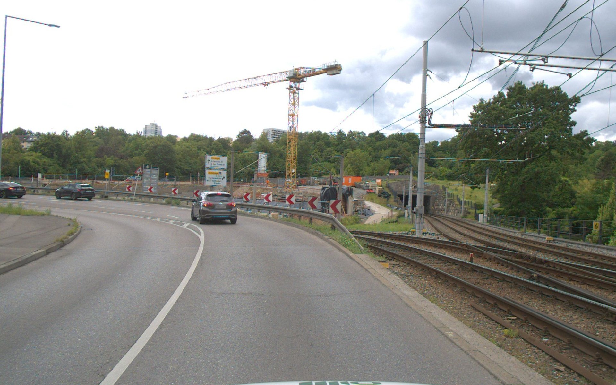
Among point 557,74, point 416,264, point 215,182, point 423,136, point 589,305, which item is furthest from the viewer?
point 215,182

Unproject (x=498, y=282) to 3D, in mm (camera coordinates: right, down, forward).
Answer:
(4142, 1986, 11585)

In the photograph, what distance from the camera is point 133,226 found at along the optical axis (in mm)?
24695

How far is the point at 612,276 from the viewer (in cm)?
1341

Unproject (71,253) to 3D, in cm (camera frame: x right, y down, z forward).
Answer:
(-658, 166, 1412)

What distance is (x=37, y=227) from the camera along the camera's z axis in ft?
69.4

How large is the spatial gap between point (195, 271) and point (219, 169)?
30.1 meters

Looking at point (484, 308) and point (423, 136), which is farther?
point (423, 136)

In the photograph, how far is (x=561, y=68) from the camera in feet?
40.5

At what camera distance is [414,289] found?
9128mm

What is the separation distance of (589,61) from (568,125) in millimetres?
69884

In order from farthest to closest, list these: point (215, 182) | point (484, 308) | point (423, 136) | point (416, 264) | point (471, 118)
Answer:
point (471, 118) → point (215, 182) → point (423, 136) → point (416, 264) → point (484, 308)

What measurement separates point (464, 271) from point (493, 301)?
5065 mm

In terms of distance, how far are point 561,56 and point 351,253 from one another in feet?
22.4

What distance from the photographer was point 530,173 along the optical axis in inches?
2662

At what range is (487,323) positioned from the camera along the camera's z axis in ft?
23.8

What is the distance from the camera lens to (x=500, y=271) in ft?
46.1

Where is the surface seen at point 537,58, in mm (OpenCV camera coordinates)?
(5007, -2788, 11572)

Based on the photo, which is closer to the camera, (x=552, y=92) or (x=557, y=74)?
(x=557, y=74)

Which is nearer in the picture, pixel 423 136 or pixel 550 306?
pixel 550 306

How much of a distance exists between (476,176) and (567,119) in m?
15.0

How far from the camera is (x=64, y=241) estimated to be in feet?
50.4

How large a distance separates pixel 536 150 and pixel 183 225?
207ft
